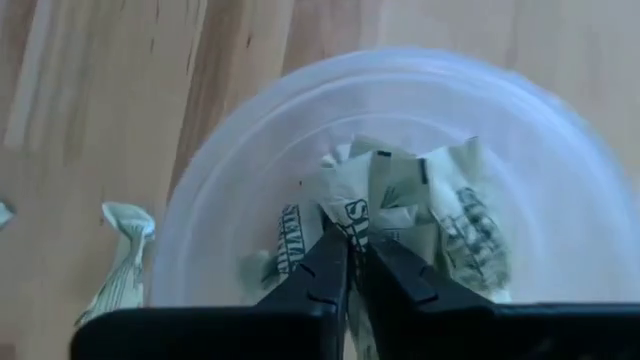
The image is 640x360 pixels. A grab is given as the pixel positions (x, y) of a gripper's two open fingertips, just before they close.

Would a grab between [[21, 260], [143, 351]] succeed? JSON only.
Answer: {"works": false, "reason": "slips"}

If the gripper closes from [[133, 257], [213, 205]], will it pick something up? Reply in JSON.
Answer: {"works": false, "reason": "finger_hits_object"}

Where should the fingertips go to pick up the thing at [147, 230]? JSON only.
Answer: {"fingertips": [[108, 167], [133, 342]]}

